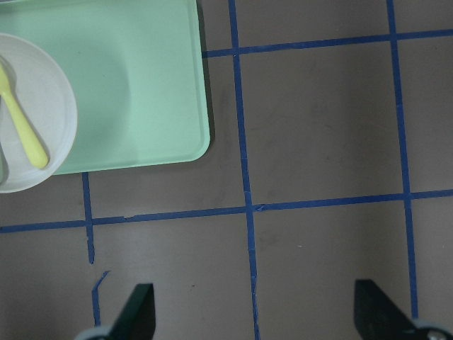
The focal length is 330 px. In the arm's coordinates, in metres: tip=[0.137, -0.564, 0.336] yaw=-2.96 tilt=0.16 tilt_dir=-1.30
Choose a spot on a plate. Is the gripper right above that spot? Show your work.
Plate: at (53, 107)
Where the gripper would land: (241, 222)
Error right in the image ≈ -0.273 m
Error up in the image ≈ 0.174 m
Image right, in the arm's axes = (cos(yaw), sin(yaw)) = (cos(-2.96), sin(-2.96)) = (-0.984, -0.181)
Image up, in the arm's axes = (-sin(yaw), cos(yaw)) = (0.181, -0.984)
Move = error right × image right + error up × image up = -0.273 × (-0.984, -0.181) + 0.174 × (0.181, -0.984) = (0.300, -0.122) m
New position = tip + move = (0.137, -0.564) + (0.300, -0.122) = (0.437, -0.686) m
Length of the move = √(0.300² + (-0.122)²) = 0.324 m
Lined up (within 0.02 m)? 0.324 ≥ 0.02, so no
